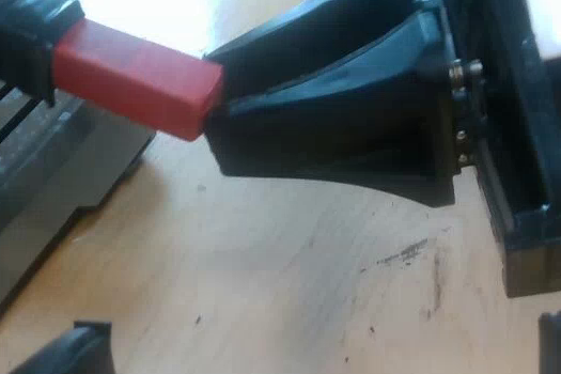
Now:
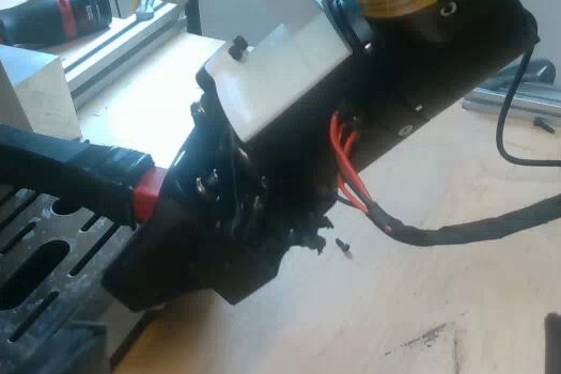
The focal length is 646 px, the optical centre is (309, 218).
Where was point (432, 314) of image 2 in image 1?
[411, 228]
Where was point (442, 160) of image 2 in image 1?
hidden
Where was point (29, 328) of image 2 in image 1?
out of view
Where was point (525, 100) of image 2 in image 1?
out of view
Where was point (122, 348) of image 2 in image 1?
[46, 249]
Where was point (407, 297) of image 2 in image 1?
[384, 207]
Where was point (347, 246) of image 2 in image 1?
hidden
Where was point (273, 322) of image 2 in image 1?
[231, 227]
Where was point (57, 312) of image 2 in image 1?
out of view
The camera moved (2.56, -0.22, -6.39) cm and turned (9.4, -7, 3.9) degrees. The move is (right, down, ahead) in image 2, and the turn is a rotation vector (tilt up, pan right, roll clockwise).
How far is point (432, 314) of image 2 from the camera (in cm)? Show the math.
In image 1: (411, 228)
Lens distortion: small
With the camera's turn undone = (411, 228) rotated by (-9.4, 7, -3.9) degrees = (500, 327)
Disparity in x = 500 − 432 = 68 px
Pixels from centre = 500 − 309 = 191 px
Depth = (focal length × move right − pixels from centre × move ahead) ÷ disparity = (646 × 2.56 − 191 × (-6.39)) ÷ 68 = (1653.76 − (-1220.49)) ÷ 68 = 2874.25 ÷ 68 = 42.3 cm
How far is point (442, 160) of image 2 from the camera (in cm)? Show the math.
In image 1: hidden, so can't triangulate
Depth ≈ 54.1 cm
